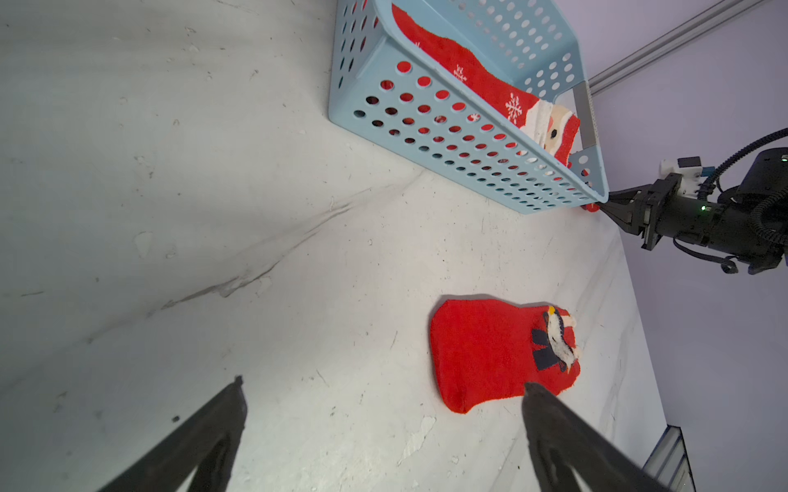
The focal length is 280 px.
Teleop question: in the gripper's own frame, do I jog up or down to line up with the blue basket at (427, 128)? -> up
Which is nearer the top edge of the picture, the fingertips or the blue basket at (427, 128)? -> the blue basket at (427, 128)
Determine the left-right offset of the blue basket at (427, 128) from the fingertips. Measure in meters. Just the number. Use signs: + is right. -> 0.028
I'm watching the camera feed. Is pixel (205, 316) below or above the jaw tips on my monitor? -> above
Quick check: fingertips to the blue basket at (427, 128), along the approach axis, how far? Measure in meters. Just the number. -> 0.151
